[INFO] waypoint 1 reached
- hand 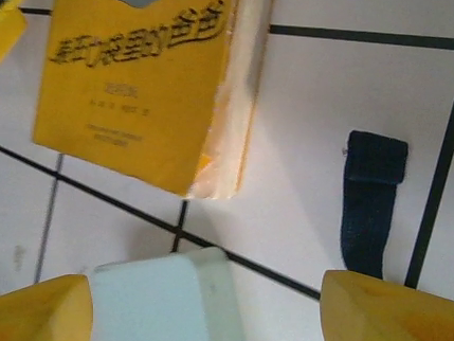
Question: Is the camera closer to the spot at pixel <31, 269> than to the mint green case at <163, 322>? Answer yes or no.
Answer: no

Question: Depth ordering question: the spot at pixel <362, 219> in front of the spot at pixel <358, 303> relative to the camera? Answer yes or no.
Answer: no

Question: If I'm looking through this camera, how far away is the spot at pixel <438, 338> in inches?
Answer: From where the picture was taken, the spot at pixel <438, 338> is about 3.0 in away.

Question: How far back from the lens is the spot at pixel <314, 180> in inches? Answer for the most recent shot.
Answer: The estimated depth of the spot at pixel <314, 180> from the camera is 6.6 in.

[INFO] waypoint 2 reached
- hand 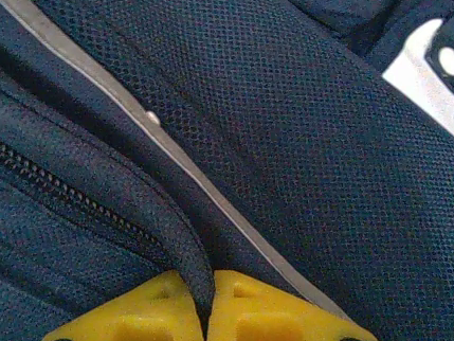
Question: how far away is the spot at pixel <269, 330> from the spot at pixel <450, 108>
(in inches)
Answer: Going straight from the spot at pixel <450, 108> to the spot at pixel <269, 330> covers 6.1 in.

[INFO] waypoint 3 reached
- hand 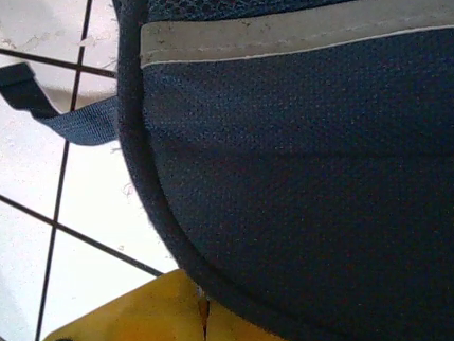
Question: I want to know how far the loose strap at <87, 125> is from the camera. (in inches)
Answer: The loose strap at <87, 125> is at a depth of 9.0 in.

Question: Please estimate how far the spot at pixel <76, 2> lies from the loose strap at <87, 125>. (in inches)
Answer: The straight-line distance between the spot at pixel <76, 2> and the loose strap at <87, 125> is 3.0 in.

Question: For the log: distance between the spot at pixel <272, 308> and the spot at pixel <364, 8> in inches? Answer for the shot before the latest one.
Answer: The distance from the spot at pixel <272, 308> to the spot at pixel <364, 8> is 5.8 in.

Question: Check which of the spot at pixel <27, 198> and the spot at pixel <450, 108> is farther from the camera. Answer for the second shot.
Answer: For the spot at pixel <27, 198> versus the spot at pixel <450, 108>, the deeper object is the spot at pixel <450, 108>.

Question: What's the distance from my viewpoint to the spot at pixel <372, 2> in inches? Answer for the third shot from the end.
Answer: The spot at pixel <372, 2> has a depth from the camera of 6.2 in.

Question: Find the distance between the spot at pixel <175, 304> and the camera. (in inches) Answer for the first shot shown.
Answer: Measured from the camera, the spot at pixel <175, 304> is 6.8 in away.

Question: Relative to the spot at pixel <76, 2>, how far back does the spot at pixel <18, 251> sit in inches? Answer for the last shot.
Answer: Subtracting the depth of the spot at pixel <76, 2> from that of the spot at pixel <18, 251> gives 1.6 in.

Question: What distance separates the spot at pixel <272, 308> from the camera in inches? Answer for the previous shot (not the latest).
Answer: The camera is separated from the spot at pixel <272, 308> by 2.9 in.

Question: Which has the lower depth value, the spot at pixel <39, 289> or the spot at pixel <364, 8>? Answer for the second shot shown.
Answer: Looking at the spot at pixel <39, 289> and the spot at pixel <364, 8>, what sits nearer the lens is the spot at pixel <39, 289>.

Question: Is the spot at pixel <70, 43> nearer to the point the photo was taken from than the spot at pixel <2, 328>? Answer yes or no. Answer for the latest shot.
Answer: yes

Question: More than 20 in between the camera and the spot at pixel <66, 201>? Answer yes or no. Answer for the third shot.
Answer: no

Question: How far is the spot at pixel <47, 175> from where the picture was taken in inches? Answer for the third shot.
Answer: The spot at pixel <47, 175> appears at a camera distance of 10.2 in.

